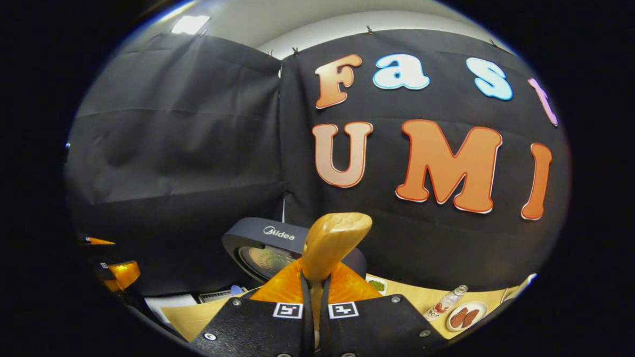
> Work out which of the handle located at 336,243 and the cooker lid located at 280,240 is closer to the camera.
The handle
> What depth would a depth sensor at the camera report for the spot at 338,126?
Approx. 29.2 inches
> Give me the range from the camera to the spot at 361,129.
Approx. 25.9 inches
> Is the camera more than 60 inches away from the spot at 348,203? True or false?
False
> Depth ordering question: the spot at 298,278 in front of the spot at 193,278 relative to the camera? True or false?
True
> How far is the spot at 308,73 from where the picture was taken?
Approx. 33.1 inches
